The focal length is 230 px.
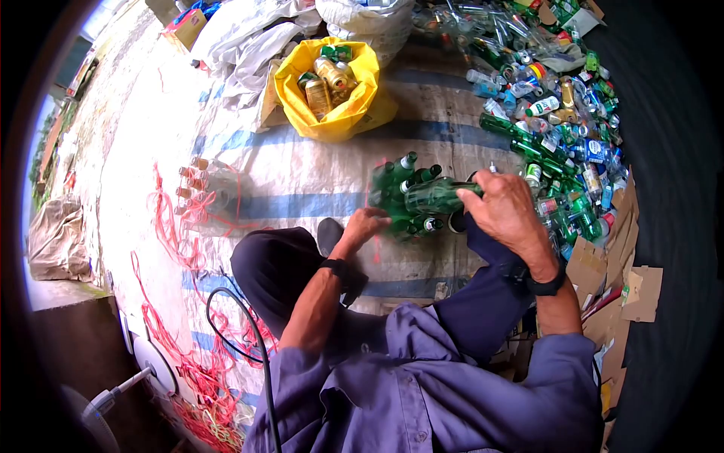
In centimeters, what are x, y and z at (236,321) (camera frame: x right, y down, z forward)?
(-56.8, 38.1, 75.6)

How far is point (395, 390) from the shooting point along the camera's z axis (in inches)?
9.26

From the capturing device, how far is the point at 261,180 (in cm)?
80.2

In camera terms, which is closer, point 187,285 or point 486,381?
point 486,381

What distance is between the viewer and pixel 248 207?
77.9 centimetres

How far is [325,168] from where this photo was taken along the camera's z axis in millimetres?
819

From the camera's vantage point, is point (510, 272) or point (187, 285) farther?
point (187, 285)

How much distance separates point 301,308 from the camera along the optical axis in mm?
340

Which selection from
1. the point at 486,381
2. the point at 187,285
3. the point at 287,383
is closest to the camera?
the point at 287,383

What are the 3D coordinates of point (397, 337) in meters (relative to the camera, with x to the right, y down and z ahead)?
(0.036, 0.204, 0.393)

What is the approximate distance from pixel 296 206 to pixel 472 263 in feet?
2.284

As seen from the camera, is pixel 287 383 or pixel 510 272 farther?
pixel 510 272

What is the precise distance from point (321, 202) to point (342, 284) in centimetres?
46.5

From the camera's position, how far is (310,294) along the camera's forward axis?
0.359 meters

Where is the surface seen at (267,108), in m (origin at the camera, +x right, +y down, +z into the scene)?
(-0.430, -0.461, 0.748)

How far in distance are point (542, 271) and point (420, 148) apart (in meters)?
0.693

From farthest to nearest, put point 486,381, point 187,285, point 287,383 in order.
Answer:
1. point 187,285
2. point 486,381
3. point 287,383

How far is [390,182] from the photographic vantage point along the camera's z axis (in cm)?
68.6

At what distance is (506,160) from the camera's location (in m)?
0.888

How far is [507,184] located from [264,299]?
397 mm

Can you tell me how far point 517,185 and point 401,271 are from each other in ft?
1.979

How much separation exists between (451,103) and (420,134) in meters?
0.227

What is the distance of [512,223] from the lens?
0.242m
